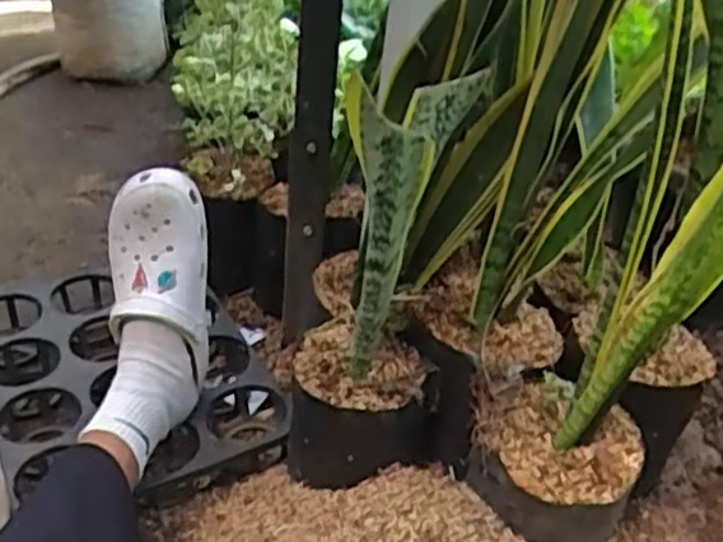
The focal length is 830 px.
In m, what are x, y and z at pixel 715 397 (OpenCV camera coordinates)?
(0.468, 0.167, 1.114)

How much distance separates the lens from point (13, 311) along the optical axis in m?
1.14

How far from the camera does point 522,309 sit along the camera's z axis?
932 millimetres

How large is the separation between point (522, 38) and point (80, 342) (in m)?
0.69

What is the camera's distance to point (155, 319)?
0.87 meters

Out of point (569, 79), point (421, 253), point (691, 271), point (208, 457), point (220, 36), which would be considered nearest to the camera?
point (691, 271)

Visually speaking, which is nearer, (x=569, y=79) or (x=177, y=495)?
(x=569, y=79)

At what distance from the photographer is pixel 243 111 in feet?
3.89

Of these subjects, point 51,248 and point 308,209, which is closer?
point 308,209

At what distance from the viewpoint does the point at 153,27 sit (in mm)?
1819

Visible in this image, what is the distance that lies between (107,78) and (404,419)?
4.307ft

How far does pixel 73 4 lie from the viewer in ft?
5.46

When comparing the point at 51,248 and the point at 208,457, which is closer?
the point at 208,457

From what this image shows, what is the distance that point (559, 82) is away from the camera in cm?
79.4

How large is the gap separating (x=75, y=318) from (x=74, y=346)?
1.59 inches

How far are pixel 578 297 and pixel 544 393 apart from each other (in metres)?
0.23

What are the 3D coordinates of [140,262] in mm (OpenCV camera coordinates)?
(-237, -9, 883)

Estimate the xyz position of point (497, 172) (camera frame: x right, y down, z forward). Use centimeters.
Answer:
(15.0, -10.9, 92.3)

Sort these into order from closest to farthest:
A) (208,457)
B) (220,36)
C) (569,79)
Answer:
(569,79)
(208,457)
(220,36)

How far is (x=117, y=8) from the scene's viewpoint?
1708 mm

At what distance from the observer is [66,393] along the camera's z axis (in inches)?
39.78

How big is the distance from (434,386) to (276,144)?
1.759 feet

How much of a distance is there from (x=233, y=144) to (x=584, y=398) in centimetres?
66.3
